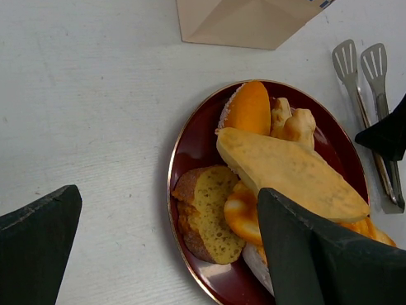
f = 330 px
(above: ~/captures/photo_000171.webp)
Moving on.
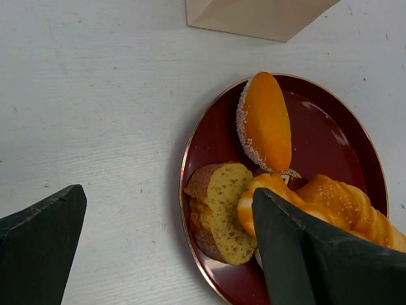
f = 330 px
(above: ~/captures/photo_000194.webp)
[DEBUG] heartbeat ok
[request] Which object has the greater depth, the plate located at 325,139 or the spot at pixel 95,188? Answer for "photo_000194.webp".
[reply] The plate located at 325,139 is the farther one.
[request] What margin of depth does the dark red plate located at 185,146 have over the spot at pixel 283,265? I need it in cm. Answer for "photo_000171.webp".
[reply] That's about 26.5 cm.
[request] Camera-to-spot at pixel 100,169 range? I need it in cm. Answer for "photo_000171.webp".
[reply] The camera is 34.1 cm from the spot at pixel 100,169.
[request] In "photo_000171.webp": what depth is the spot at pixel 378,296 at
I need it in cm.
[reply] I'd say 6.3 cm.
